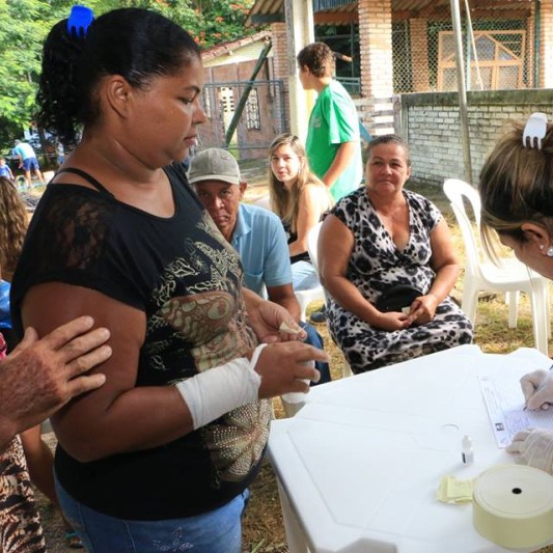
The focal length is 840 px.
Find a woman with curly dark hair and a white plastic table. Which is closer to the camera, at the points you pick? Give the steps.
Woman with curly dark hair: pixel (149, 297), depth ≈ 134.4 cm
White plastic table: pixel (403, 458), depth ≈ 161.2 cm
Compare the depths: 134.4 < 161.2
Answer: woman with curly dark hair
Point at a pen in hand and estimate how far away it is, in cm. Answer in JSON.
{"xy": [550, 374], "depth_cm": 174.8}
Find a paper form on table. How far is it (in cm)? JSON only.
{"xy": [521, 419], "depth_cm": 171.3}
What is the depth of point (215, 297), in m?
1.432
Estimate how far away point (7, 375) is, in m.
1.284
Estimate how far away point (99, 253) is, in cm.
128.7
